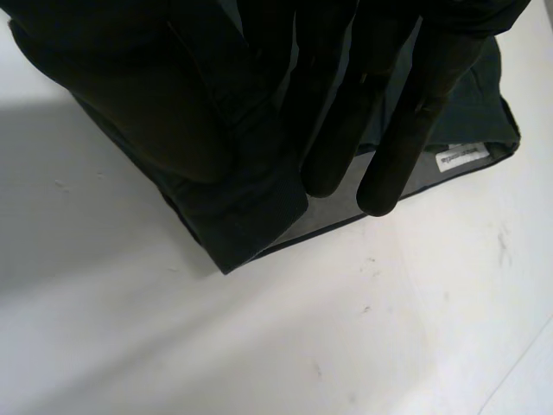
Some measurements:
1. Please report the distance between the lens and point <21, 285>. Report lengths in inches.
5.3 inches
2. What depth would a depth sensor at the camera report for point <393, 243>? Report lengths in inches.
10.2 inches
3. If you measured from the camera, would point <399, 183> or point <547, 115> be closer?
point <399, 183>
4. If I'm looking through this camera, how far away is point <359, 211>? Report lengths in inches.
9.4 inches
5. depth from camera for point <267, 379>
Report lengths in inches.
7.3 inches
